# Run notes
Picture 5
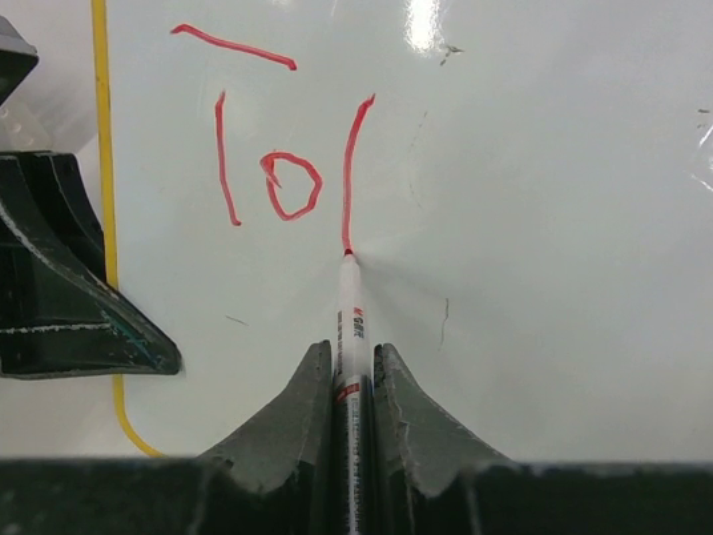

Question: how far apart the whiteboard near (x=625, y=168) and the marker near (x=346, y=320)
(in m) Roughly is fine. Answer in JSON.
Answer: {"answer_m": 0.09}

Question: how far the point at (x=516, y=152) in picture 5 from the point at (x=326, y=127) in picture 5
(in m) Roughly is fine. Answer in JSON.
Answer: {"answer_m": 0.06}

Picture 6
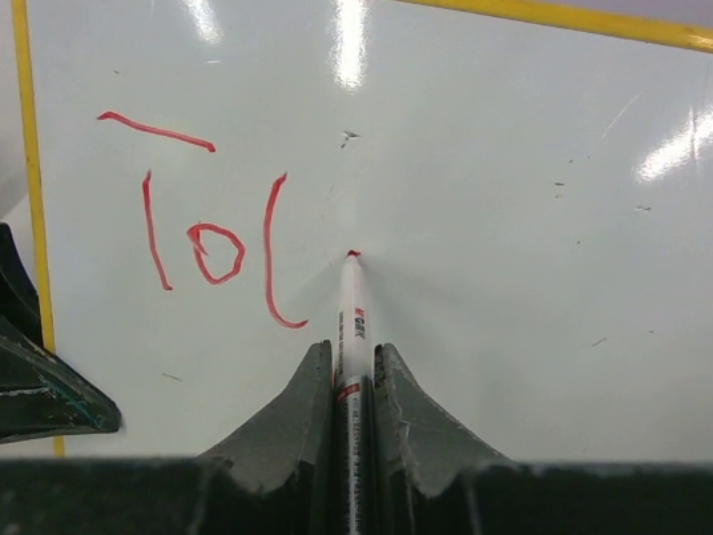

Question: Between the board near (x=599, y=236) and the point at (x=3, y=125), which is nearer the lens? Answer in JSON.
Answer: {"answer": "board near (x=599, y=236)"}

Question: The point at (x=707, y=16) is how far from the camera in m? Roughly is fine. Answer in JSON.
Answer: {"answer_m": 0.44}

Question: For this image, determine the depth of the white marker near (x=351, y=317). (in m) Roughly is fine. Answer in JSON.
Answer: {"answer_m": 0.16}

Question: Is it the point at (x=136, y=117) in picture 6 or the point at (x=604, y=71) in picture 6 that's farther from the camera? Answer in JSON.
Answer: {"answer": "point at (x=136, y=117) in picture 6"}

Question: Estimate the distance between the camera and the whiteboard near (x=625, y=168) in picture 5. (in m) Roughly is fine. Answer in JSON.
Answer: {"answer_m": 0.17}

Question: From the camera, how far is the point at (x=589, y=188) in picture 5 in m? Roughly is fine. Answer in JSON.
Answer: {"answer_m": 0.17}

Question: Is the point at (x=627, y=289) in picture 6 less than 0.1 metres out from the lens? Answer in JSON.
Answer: {"answer": false}

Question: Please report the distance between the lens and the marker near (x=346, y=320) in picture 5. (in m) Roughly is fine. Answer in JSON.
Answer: {"answer_m": 0.16}

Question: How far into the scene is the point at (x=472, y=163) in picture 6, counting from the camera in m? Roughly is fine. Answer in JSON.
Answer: {"answer_m": 0.19}

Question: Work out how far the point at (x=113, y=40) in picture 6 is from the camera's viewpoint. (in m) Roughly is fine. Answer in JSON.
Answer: {"answer_m": 0.21}

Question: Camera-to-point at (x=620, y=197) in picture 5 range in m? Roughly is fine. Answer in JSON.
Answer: {"answer_m": 0.17}

